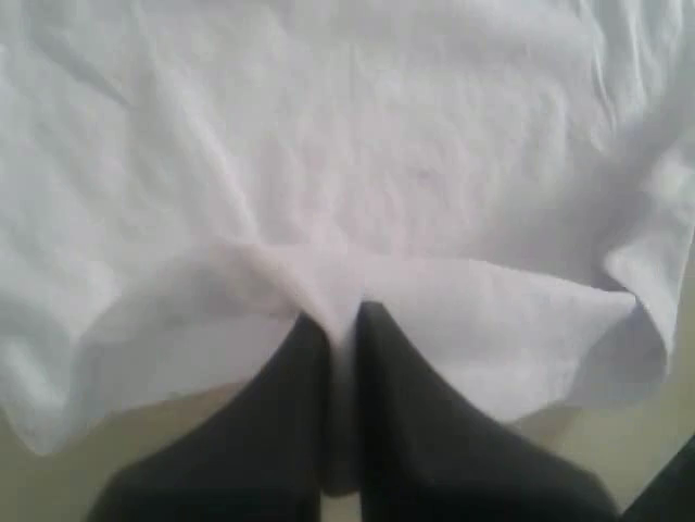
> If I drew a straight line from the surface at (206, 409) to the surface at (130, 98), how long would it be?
About 4.7 inches, straight-line.
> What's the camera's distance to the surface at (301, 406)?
The surface at (301, 406) sits about 2.9 inches away.
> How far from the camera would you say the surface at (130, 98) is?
7.7 inches from the camera.
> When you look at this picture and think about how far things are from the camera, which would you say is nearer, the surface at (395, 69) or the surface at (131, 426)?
Should be the surface at (131, 426).
